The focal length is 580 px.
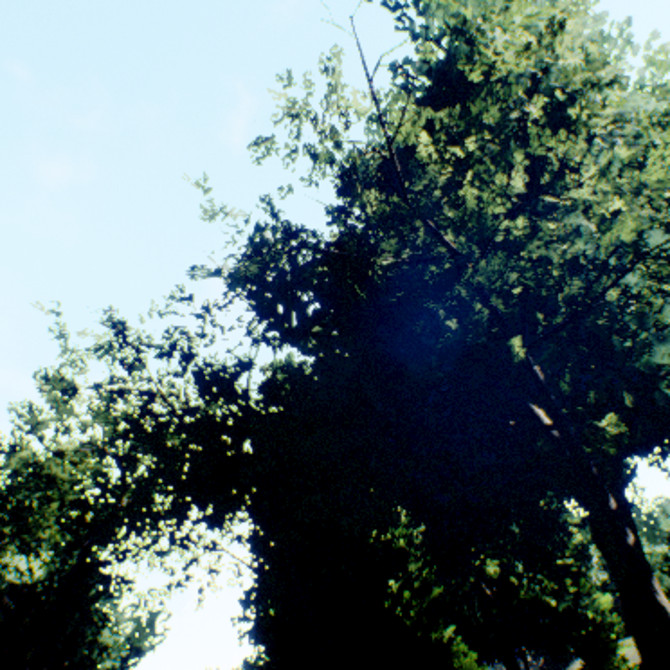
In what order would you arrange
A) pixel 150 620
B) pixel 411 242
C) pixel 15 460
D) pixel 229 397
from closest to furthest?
pixel 411 242
pixel 229 397
pixel 15 460
pixel 150 620

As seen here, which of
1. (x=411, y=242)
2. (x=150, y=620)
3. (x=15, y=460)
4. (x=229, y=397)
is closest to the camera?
(x=411, y=242)

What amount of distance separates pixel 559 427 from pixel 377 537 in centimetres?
2155

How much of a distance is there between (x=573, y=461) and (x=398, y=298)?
6.53 meters

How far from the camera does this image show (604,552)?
28189 millimetres

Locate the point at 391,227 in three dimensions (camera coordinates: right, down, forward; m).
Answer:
(1.58, -2.96, 15.55)

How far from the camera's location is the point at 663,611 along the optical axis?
13.0 meters

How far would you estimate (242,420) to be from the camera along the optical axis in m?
20.5

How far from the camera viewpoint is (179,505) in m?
22.9

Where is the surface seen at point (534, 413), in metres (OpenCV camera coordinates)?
(5.90, 2.27, 17.01)

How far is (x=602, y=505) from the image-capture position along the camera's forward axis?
46.9 feet

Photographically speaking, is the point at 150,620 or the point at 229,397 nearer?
the point at 229,397

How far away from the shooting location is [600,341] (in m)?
20.1

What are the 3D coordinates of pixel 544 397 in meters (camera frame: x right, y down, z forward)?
(5.52, 1.59, 15.09)

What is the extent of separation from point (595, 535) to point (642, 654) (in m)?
5.04

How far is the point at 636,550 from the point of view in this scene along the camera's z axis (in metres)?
13.7

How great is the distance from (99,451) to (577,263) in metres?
18.2

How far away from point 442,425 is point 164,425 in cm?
1356

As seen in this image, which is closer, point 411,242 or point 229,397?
point 411,242

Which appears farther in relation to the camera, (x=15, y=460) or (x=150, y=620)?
(x=150, y=620)

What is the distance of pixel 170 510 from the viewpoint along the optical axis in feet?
81.6

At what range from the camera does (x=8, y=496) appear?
32.3 metres

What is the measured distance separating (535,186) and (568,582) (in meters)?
45.2
